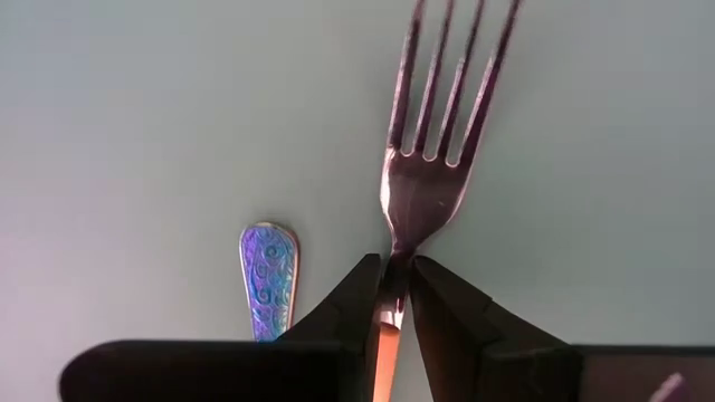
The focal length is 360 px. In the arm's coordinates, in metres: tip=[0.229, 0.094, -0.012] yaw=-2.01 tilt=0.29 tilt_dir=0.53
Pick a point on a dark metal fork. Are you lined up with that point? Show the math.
Dark metal fork: at (422, 188)
Spot straight below the gripper: (397, 259)
Gap right in the image ≈ 0.008 m
Gap up in the image ≈ 0.024 m
Image right, in the arm's axes = (cos(yaw), sin(yaw)) = (cos(-2.01), sin(-2.01)) = (-0.425, -0.905)
Image up, in the arm's axes = (-sin(yaw), cos(yaw)) = (0.905, -0.425)
Move = gap right · image right + gap up · image up = 0.008 · (-0.425, -0.905) + 0.024 · (0.905, -0.425) = (0.018, -0.017) m
Target = tip + move = (0.229, 0.094) + (0.018, -0.017) = (0.247, 0.077) m
Length of the move = √(0.018² + (-0.017)²) = 0.025 m
Lined up (within 0.02 m)? 0.025 ≥ 0.02, so no
